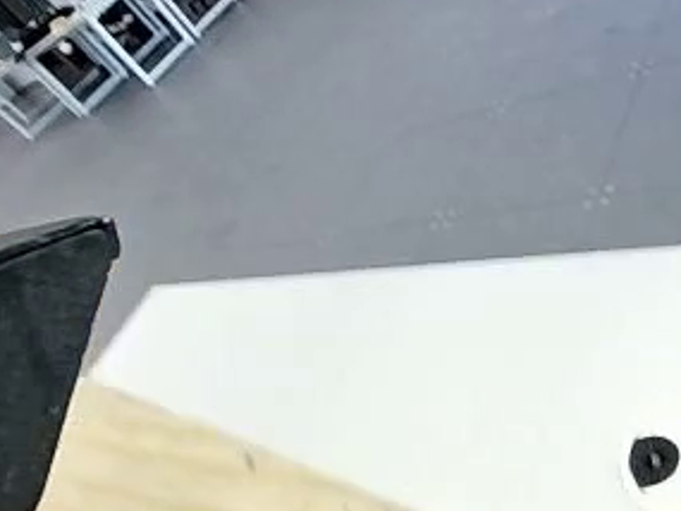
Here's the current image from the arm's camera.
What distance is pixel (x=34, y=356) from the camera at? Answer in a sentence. Its depth is about 8.4 centimeters.
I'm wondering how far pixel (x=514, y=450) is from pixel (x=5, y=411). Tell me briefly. Estimated: 36.1 centimeters.
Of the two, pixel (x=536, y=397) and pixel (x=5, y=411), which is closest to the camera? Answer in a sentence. Pixel (x=5, y=411) is in front.
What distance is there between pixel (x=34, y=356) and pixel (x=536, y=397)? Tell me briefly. Around 37.0 centimeters.
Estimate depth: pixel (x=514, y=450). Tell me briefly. Maybe 40.3 centimeters.
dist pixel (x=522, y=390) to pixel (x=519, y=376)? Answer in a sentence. It comes to 1.0 centimeters.
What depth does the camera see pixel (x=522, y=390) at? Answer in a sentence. Pixel (x=522, y=390) sits about 42.6 centimeters away.
